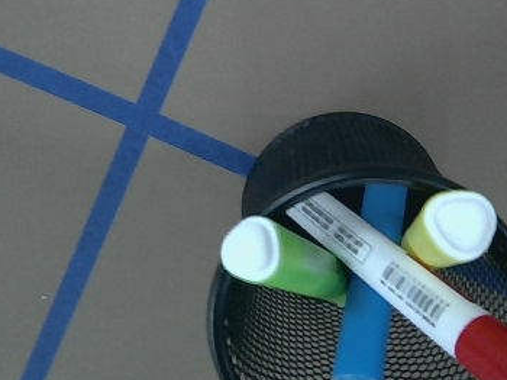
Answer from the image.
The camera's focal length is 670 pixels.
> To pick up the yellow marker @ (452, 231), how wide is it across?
0.7 in
